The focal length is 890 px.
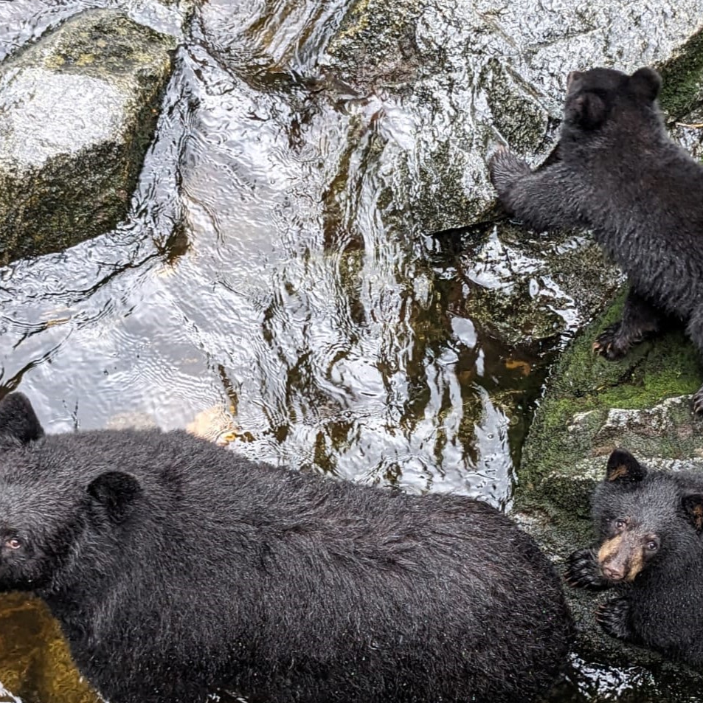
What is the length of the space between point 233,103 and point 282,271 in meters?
1.53

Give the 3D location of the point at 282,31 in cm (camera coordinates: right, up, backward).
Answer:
(-58, 272, -759)

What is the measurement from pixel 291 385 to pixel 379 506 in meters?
1.78

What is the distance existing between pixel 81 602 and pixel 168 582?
0.51 metres

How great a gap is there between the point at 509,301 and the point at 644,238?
3.89 ft

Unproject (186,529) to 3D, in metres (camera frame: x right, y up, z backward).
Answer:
(-0.88, -0.95, -4.75)

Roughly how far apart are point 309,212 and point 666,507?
3483 mm

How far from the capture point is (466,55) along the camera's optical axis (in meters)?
7.20

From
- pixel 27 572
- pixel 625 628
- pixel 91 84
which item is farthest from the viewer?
pixel 91 84

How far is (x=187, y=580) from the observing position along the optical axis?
4.76 meters

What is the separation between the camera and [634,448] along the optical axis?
6122 mm

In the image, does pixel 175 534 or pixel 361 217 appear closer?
pixel 175 534

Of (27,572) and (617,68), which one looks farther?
(617,68)

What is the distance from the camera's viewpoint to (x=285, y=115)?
24.1 ft

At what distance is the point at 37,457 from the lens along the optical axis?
4.79 meters

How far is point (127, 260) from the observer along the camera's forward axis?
22.5 ft

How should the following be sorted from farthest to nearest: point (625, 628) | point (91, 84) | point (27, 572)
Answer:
point (91, 84) → point (625, 628) → point (27, 572)

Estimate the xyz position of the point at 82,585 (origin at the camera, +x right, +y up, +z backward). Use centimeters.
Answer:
(-145, -126, -477)

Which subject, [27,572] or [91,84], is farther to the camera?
[91,84]

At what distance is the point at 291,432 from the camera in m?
6.54

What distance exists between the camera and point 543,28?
23.7 feet

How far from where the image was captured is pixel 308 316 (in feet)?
22.4

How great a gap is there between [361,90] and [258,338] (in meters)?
2.28
